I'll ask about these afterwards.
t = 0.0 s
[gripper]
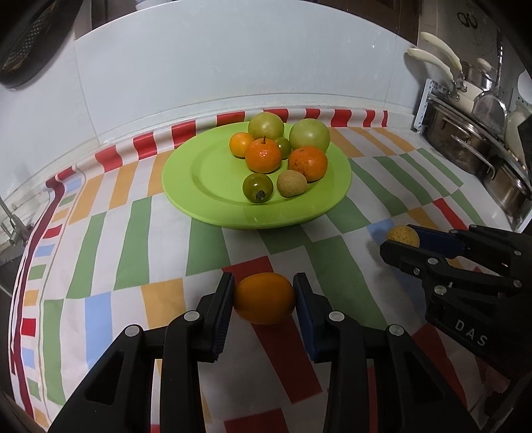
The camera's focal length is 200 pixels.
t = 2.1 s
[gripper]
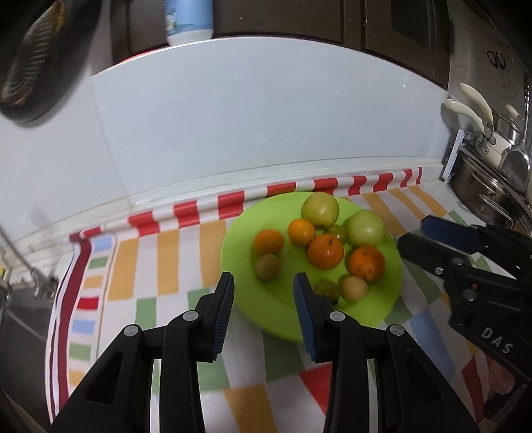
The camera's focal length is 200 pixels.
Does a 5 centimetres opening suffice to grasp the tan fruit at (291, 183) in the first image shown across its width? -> yes
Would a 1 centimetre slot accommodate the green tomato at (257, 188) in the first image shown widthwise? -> no
